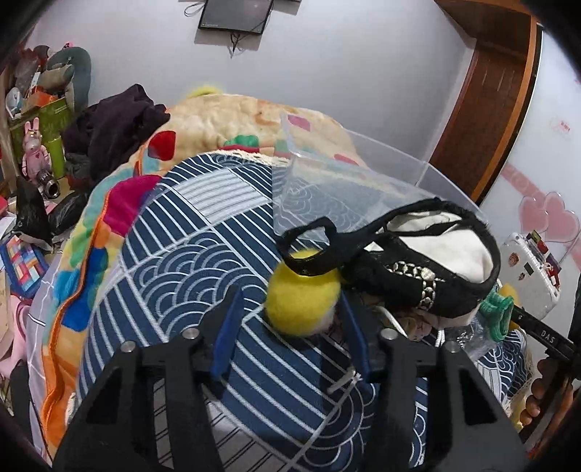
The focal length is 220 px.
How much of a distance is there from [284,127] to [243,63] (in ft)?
4.469

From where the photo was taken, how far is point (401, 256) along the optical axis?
0.104 metres

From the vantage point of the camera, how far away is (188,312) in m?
0.112

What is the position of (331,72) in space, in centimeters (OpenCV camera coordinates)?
(28.2, -113.4, 123.9)

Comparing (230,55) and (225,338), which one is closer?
(225,338)

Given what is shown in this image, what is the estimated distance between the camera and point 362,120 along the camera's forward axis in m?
1.574

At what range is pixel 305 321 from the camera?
0.103m

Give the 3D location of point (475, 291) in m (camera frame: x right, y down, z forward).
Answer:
(0.102, 0.031, 0.089)

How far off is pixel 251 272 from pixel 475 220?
0.164 metres

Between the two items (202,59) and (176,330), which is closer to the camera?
(176,330)

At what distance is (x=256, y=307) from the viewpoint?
5.09 inches

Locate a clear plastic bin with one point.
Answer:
(363, 182)

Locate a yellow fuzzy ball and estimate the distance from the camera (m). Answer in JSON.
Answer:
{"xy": [303, 291], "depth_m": 0.104}

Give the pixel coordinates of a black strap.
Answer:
[309,251]

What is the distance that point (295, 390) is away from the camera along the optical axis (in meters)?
0.096

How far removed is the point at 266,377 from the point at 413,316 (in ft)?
0.301

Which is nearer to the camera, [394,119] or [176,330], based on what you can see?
[176,330]

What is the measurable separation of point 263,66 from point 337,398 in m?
1.564

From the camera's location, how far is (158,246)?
0.138 m

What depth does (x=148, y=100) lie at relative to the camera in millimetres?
529

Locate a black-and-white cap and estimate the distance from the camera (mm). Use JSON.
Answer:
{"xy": [429, 261], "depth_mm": 98}
